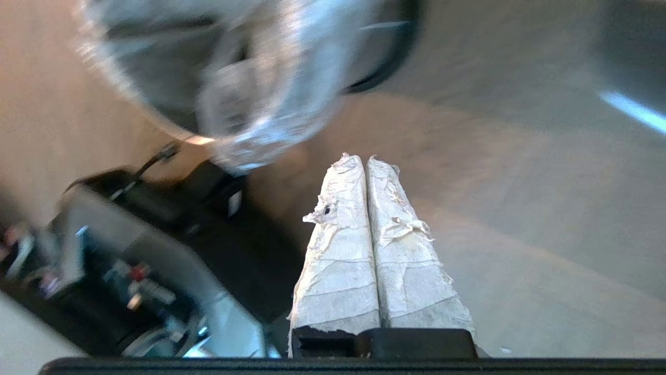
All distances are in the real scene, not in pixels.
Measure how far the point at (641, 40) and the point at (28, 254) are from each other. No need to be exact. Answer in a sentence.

Going straight from the point at (641, 40) to the point at (28, 254) covers 183 centimetres.

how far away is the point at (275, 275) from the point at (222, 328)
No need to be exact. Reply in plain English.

Straight-line distance, the point at (222, 328) to the point at (275, 275): 11 centimetres.

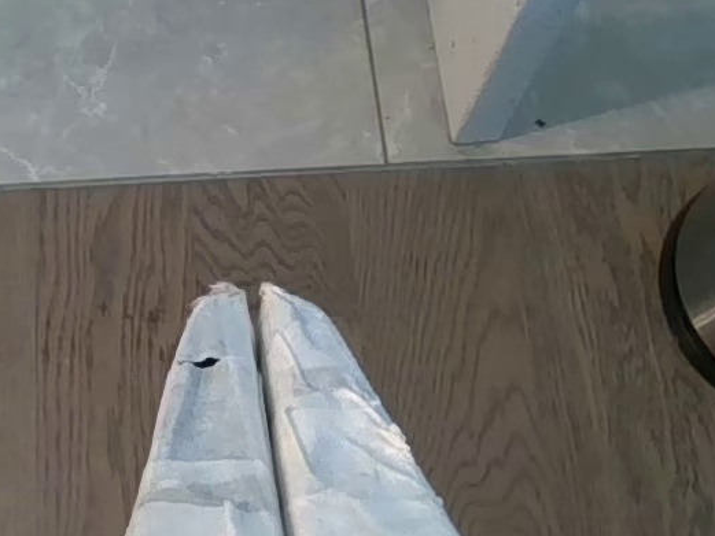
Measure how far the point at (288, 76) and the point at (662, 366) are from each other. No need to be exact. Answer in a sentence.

Going straight from the point at (288, 76) to the point at (662, 366) covers 40 centimetres.

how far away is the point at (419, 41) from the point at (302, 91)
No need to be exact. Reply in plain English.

Straight-line distance, the point at (302, 91) to the point at (419, 41): 12 centimetres.

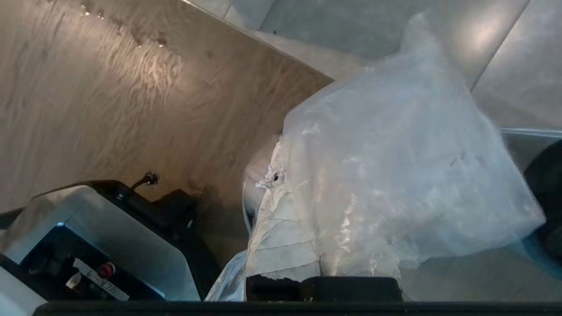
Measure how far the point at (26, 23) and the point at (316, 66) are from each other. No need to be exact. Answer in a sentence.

Going straight from the point at (26, 23) to the point at (316, 66) covers 87 centimetres.

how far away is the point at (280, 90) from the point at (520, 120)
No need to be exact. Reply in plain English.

Straight-line distance, the point at (520, 120) to the point at (280, 90): 58 centimetres.

